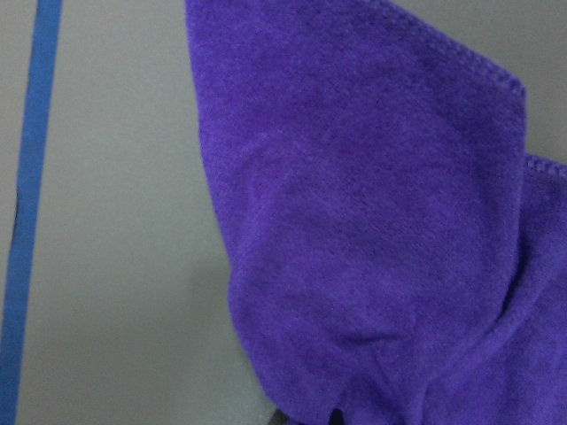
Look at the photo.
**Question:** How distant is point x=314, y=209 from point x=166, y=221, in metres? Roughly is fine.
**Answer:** 0.06m

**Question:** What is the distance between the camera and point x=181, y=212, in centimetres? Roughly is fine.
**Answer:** 16cm

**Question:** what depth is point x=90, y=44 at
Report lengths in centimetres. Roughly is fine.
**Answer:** 15cm

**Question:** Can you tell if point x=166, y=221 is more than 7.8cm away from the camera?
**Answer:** yes

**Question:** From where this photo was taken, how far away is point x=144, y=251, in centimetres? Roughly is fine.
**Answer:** 16cm

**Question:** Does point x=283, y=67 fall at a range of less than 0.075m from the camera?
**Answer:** no

